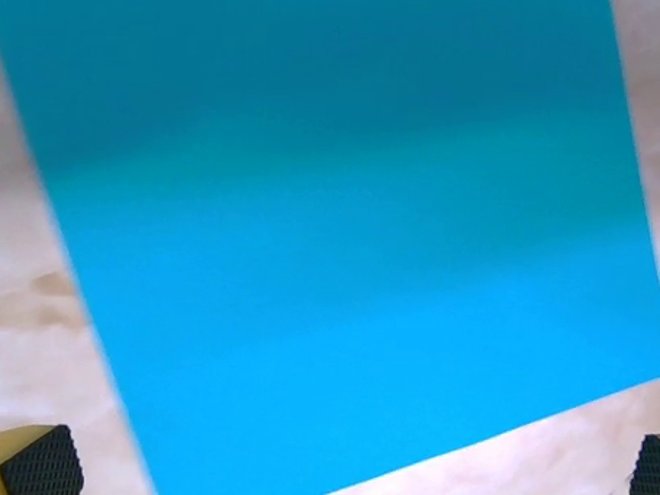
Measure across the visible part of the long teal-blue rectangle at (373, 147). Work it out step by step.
Actual span ≈ 19.6 cm
Edge pixels: (68, 252), (620, 64)
Apparent span = √((620 − 68)² + (252 − 64)²) = 583 px
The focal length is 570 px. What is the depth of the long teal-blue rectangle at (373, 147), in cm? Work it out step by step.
Distance from the camera = focal length × actual span / apparent span = 570 × 19.6 / 583 = 19.2 cm
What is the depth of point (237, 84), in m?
0.179
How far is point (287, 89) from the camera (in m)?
0.182
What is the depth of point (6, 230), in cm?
17.3
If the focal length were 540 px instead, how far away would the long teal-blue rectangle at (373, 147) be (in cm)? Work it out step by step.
Distance from the camera = focal length × actual span / apparent span = 540 × 19.6 / 583 = 18.2 cm
